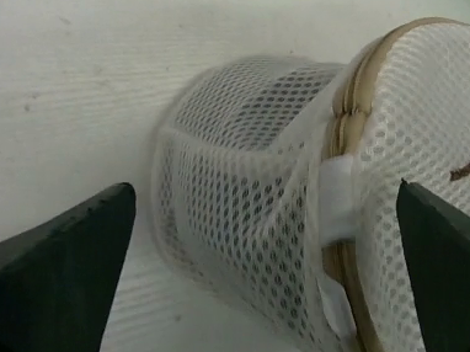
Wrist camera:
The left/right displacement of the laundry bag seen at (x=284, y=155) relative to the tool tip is 0.3 centimeters to the right.
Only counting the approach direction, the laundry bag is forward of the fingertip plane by 2.2 centimeters.
